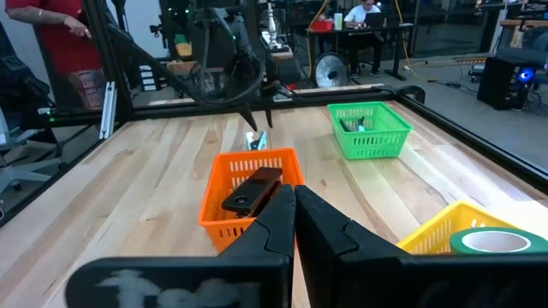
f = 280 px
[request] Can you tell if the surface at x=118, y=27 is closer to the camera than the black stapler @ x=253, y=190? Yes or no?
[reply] no
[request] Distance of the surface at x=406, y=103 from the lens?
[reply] It's 0.699 m away.
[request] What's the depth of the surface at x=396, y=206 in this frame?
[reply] Somewhere near 0.358 m.
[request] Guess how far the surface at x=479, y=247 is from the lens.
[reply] Approximately 0.210 m.
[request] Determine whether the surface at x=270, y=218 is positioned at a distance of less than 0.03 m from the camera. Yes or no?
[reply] no
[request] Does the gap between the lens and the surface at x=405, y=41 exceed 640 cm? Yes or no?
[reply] no
